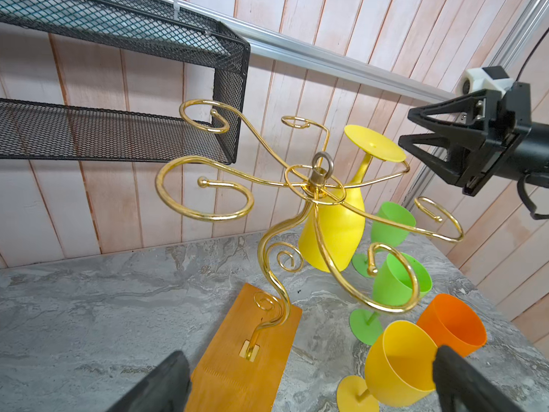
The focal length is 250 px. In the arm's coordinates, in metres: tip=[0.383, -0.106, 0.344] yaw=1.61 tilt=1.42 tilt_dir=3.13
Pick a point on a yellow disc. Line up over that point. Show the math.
Yellow disc: at (368, 139)
Where the gripper would land: below the image
Error right in the image ≈ 0.063 m
Error up in the image ≈ 0.225 m
Image right, in the arm's axes = (cos(yaw), sin(yaw)) = (cos(1.61), sin(1.61)) = (-0.039, 0.999)
Image up, in the arm's axes = (-sin(yaw), cos(yaw)) = (-0.999, -0.039)
Move = error right × image right + error up × image up = 0.063 × (-0.039, 0.999) + 0.225 × (-0.999, -0.039) = (-0.227, 0.054) m
New position = tip + move = (0.383, -0.106) + (-0.227, 0.054) = (0.156, -0.052) m
Distance to move = √((-0.227)² + 0.054²) = 0.233 m
Lined up before moving (within 0.02 m)? 0.233 ≥ 0.02, so no
